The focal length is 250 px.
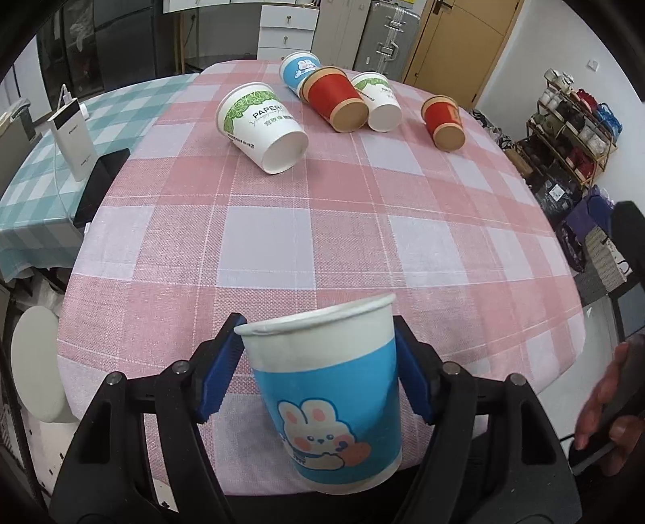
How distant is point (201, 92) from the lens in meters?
0.321

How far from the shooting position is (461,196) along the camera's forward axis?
282mm

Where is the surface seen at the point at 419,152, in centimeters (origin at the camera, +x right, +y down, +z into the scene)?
(14.8, -14.6, 31.5)

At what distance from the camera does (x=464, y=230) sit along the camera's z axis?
0.248 m

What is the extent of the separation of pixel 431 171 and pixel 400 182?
72 millimetres

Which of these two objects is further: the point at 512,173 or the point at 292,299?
the point at 512,173

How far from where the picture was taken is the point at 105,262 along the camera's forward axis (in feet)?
0.507

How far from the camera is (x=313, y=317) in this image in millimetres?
71

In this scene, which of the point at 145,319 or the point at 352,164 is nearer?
the point at 145,319

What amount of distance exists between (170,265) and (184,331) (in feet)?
0.177

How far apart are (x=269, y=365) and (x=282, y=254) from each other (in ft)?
0.403

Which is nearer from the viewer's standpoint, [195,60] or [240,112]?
[240,112]

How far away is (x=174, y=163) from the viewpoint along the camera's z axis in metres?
0.224

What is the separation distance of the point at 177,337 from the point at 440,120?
42.4cm

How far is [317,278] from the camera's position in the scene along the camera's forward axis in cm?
18.5

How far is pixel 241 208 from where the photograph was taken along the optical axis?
20.7 centimetres

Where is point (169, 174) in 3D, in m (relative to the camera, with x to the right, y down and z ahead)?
(-0.151, -0.082, 0.214)
